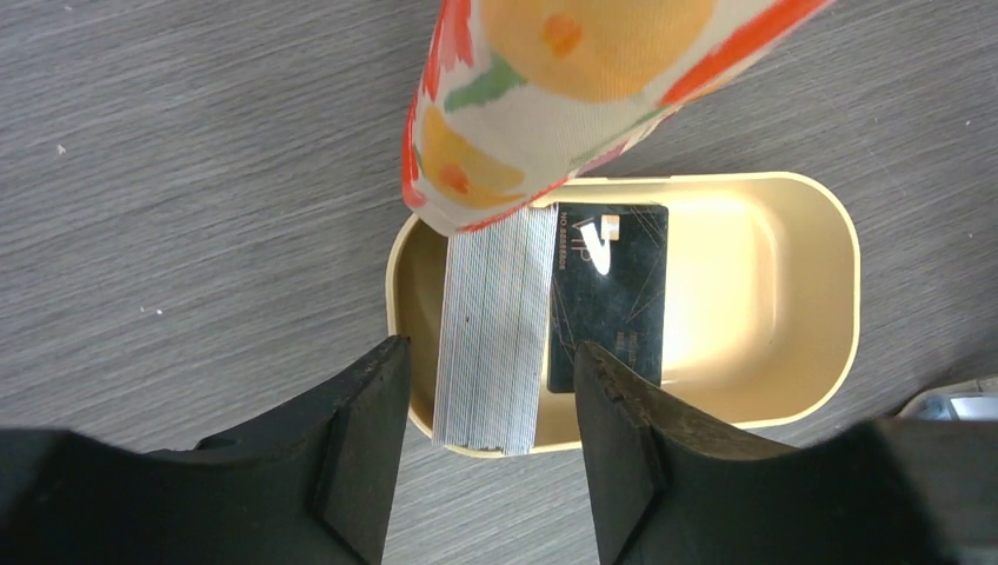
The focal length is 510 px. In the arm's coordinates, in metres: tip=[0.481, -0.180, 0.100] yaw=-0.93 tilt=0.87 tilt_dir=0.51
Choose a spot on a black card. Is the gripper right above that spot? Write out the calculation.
Black card: pixel (607, 281)
Spot straight below the gripper: (481, 338)
Error right in the image ≈ 0.063 m
Error up in the image ≈ 0.019 m
Image right, in the arm's axes = (cos(yaw), sin(yaw)) = (cos(-0.93), sin(-0.93)) = (0.598, -0.802)
Image up, in the arm's axes = (-sin(yaw), cos(yaw)) = (0.802, 0.598)
Move = error right · image right + error up · image up = 0.063 · (0.598, -0.802) + 0.019 · (0.802, 0.598) = (0.053, -0.039) m
Goal = tip + move = (0.481, -0.180) + (0.053, -0.039) = (0.534, -0.219) m
Distance to move = √(0.053² + (-0.039)²) = 0.066 m
Lined up (within 0.02 m)? 0.066 ≥ 0.02, so no
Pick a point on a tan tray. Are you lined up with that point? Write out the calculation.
Tan tray: pixel (764, 246)
Spot straight below the gripper: (481, 338)
Error right in the image ≈ 0.141 m
Error up in the image ≈ 0.036 m
Image right, in the arm's axes = (cos(yaw), sin(yaw)) = (cos(-0.93), sin(-0.93)) = (0.598, -0.802)
Image up, in the arm's axes = (-sin(yaw), cos(yaw)) = (0.802, 0.598)
Move = error right · image right + error up · image up = 0.141 · (0.598, -0.802) + 0.036 · (0.802, 0.598) = (0.113, -0.092) m
Goal = tip + move = (0.481, -0.180) + (0.113, -0.092) = (0.594, -0.272) m
Distance to move = √(0.113² + (-0.092)²) = 0.146 m
Lined up (within 0.02 m)? 0.146 ≥ 0.02, so no
